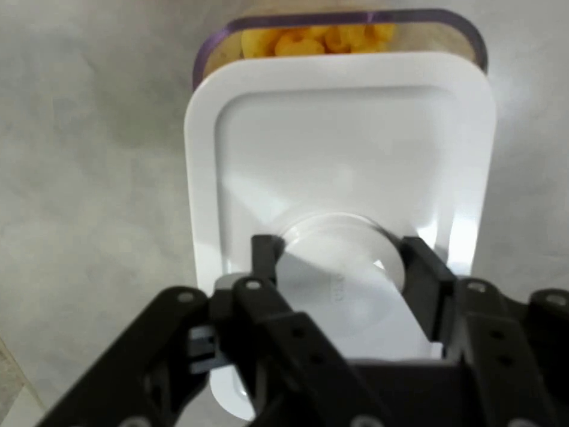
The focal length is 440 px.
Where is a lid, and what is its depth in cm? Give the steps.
Position in the image: (332, 144)
Endpoints: (189, 206), (482, 206)
Apparent size = 482 − 189 = 293 px
Actual size ≈ 11.2 cm
Distance = focal length × actual size / apparent size = 440 × 11.2 / 293 = 16.8 cm
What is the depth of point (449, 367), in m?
0.10
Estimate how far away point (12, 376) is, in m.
1.82
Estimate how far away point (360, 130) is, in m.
0.16
